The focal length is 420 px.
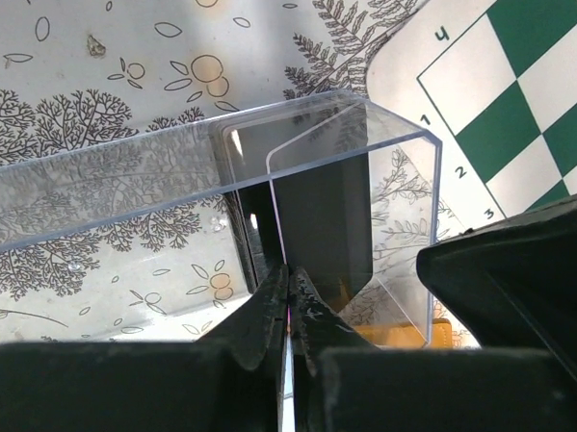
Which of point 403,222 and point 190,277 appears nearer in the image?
point 190,277

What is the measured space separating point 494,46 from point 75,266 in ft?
0.658

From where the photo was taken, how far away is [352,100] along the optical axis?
16.0cm

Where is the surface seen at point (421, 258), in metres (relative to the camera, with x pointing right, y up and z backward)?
(0.045, -0.014, -0.138)

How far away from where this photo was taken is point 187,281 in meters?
0.192

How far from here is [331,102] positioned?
6.19 inches

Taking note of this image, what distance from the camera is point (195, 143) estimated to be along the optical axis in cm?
14.9

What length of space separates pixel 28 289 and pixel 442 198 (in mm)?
195

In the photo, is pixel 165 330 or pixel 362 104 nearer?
pixel 362 104

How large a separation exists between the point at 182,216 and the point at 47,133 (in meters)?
0.058

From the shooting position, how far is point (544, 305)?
96 mm

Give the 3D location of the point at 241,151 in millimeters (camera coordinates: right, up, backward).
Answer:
(-15, 21, -135)

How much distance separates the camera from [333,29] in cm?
15.6

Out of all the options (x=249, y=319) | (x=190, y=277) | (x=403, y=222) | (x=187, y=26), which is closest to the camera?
(x=249, y=319)

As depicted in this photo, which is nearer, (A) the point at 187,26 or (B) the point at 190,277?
(A) the point at 187,26

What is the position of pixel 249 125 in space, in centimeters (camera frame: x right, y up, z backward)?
(-1.4, 3.3, -15.1)

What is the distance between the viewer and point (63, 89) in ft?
0.465

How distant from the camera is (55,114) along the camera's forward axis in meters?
0.145

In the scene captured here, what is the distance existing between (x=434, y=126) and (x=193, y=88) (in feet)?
0.352

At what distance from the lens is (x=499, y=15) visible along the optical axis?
17.0 cm

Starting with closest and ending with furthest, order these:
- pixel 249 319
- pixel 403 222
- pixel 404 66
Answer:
pixel 249 319 < pixel 404 66 < pixel 403 222

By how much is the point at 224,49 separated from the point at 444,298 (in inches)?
4.52

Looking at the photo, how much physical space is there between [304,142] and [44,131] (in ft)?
0.304
